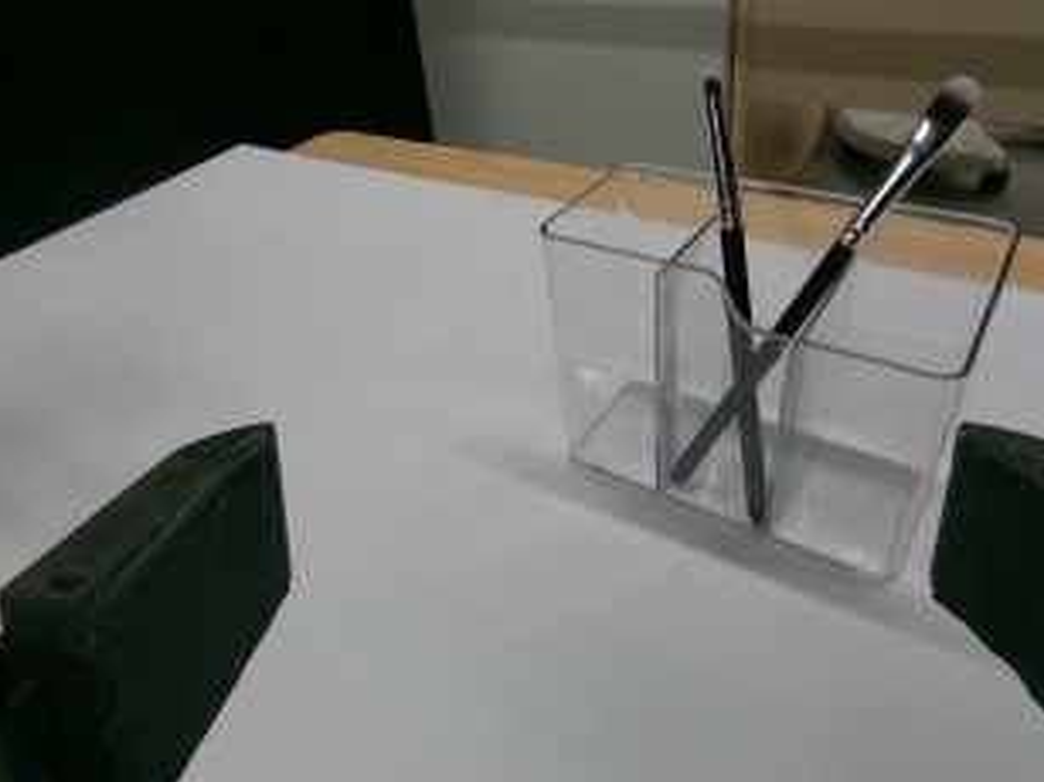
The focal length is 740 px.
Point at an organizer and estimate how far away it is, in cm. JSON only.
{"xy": [862, 385], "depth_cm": 19.6}
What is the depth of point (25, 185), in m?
1.184
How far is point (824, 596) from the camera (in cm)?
23.6
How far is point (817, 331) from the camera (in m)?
0.248
